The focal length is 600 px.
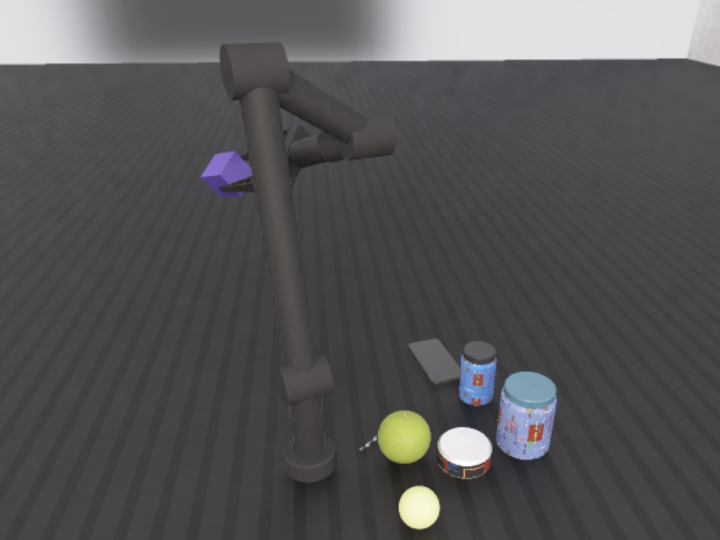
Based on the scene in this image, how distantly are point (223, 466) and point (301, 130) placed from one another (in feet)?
1.77

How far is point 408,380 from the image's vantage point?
1118 mm

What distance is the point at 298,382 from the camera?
0.82 meters

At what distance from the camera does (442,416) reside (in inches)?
40.16

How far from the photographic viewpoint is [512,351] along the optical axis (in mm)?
1193

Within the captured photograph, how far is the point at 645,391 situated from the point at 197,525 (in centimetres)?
80.1

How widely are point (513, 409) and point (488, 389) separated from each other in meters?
0.14

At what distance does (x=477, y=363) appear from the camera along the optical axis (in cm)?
99.8

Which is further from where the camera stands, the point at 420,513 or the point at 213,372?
the point at 213,372

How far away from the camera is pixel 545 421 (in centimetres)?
88.1

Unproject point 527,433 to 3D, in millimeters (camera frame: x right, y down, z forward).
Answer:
(258, 251, 886)

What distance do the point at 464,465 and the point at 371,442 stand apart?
0.17 meters

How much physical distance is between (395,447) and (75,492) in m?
0.48

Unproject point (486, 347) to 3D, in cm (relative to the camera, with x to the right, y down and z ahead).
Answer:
(22.1, 13.6, 102.2)

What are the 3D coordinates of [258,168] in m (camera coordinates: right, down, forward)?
(-0.124, -0.123, 0.758)

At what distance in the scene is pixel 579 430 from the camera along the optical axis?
0.97 meters

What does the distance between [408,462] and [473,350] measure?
0.23 m

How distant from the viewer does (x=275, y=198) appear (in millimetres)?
764

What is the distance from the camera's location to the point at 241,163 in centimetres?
101.6
